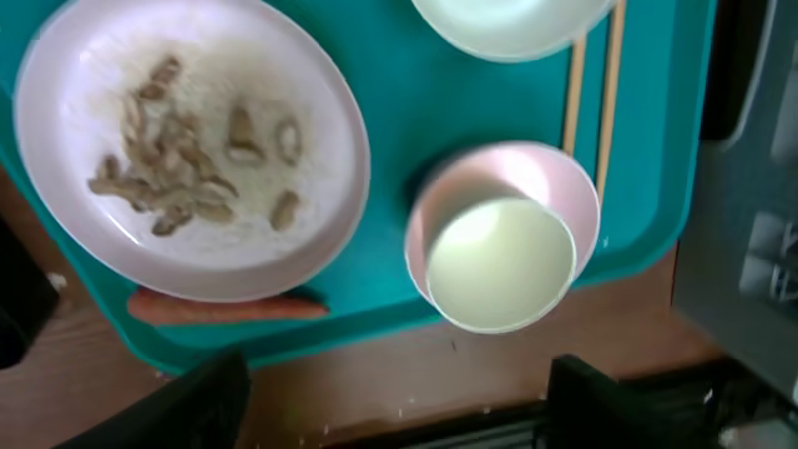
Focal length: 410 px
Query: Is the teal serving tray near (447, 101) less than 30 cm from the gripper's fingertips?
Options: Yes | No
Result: Yes
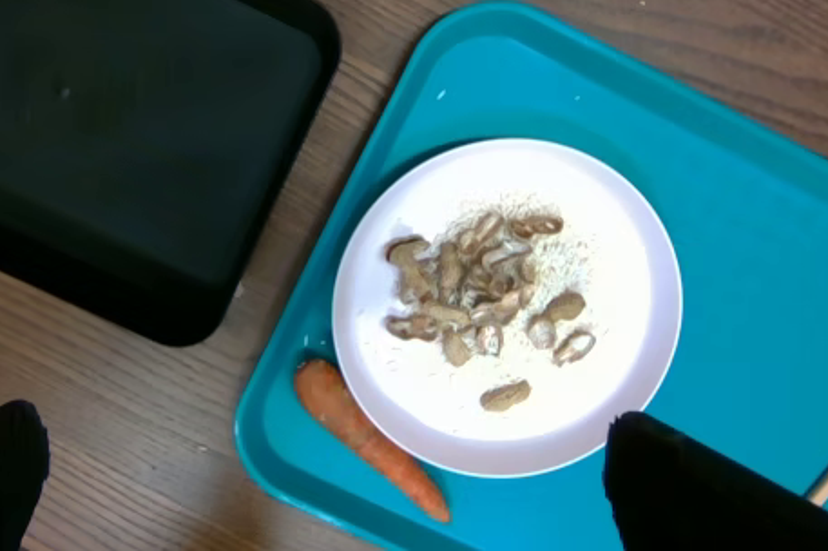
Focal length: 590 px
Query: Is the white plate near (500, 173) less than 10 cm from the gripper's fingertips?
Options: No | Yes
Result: No
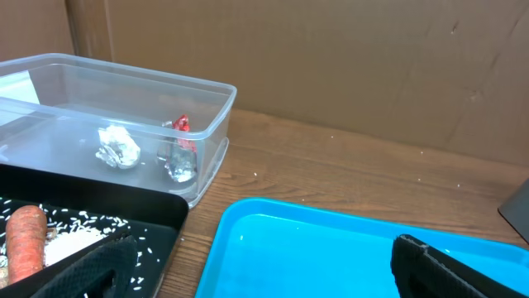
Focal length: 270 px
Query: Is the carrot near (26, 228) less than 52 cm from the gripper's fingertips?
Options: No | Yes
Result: Yes
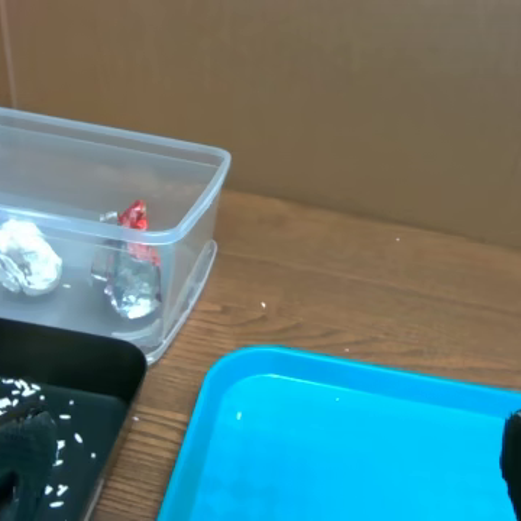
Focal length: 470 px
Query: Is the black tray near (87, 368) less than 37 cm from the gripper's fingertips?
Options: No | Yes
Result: Yes
